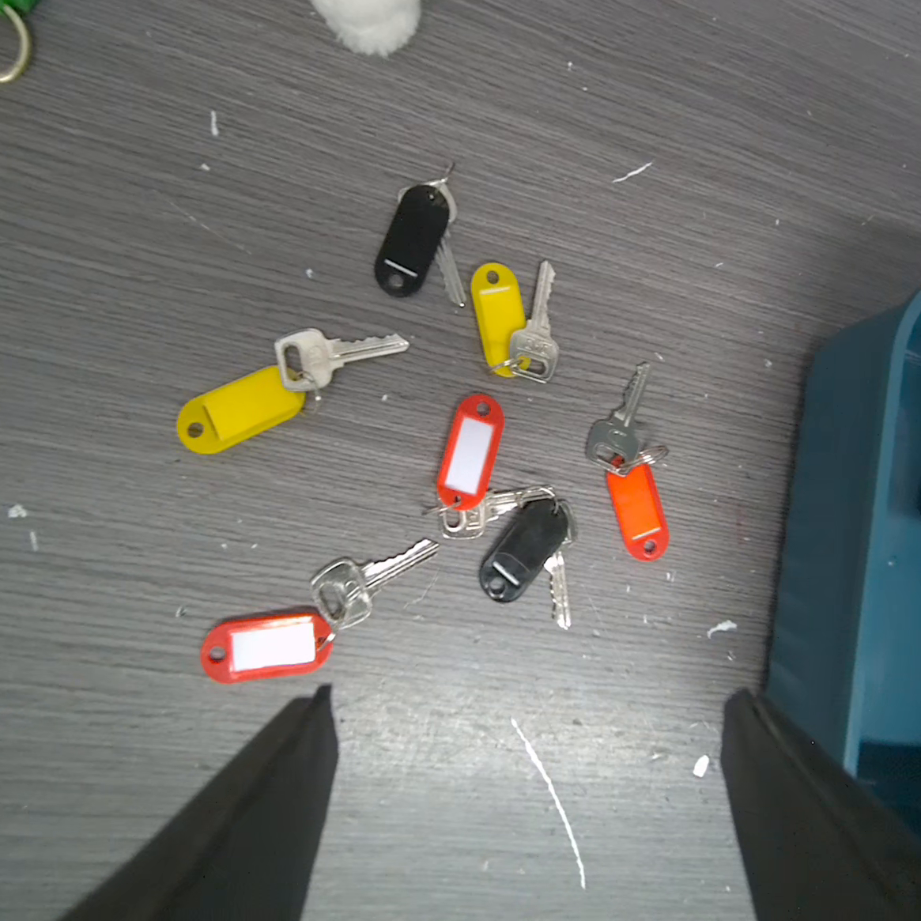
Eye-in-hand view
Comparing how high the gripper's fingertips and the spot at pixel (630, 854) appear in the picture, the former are higher.
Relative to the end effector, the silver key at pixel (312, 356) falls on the left.
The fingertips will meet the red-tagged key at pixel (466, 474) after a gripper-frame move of 2.1 centimetres left, 3.2 centimetres down and 13.6 centimetres forward.
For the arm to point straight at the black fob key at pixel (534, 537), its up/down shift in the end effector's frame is 5.7 centimetres down.
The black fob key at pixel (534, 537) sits 14.0 centimetres from the gripper's fingertips.
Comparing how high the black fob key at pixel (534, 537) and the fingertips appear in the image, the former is higher.
